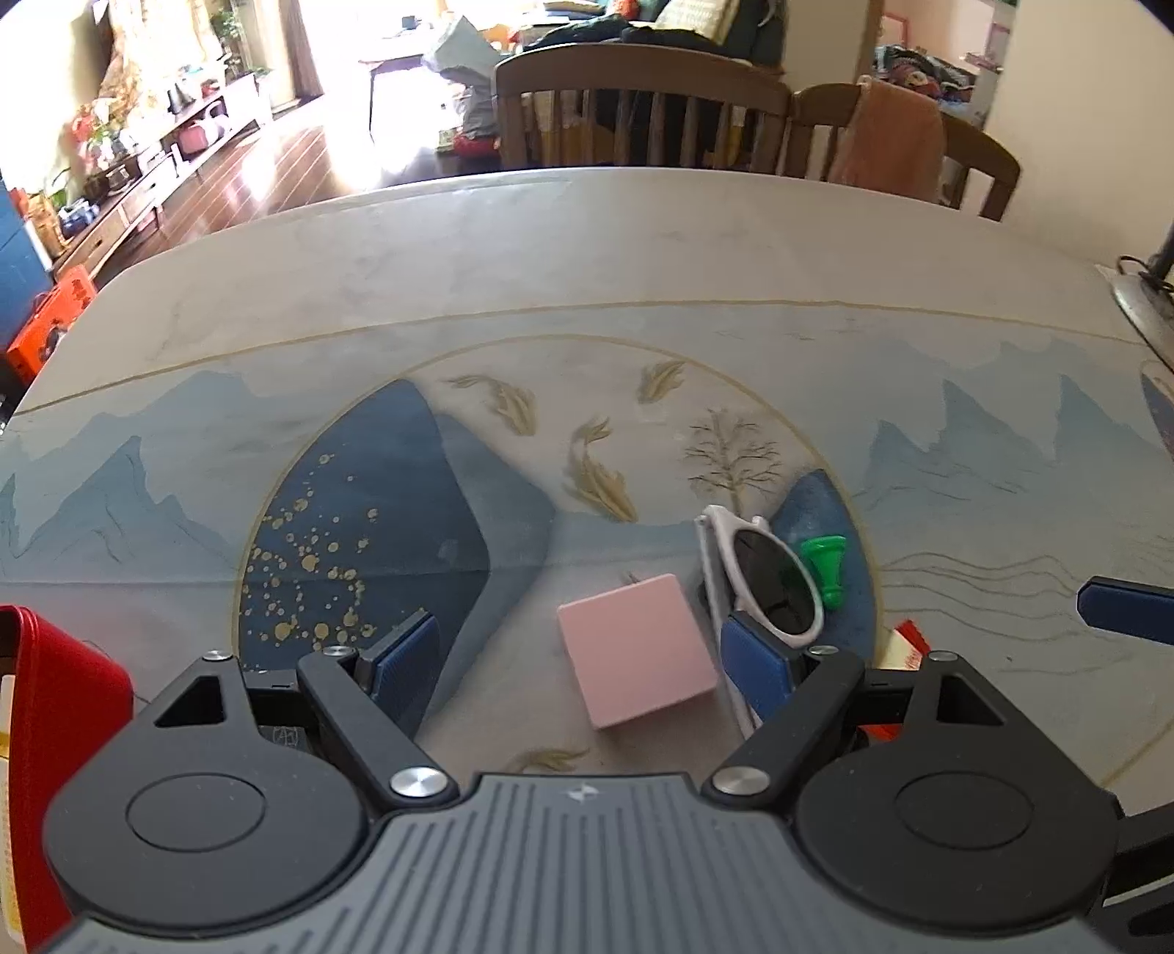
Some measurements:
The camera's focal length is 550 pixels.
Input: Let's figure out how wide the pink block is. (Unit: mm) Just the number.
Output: 41
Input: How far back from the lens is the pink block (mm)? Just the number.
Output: 166
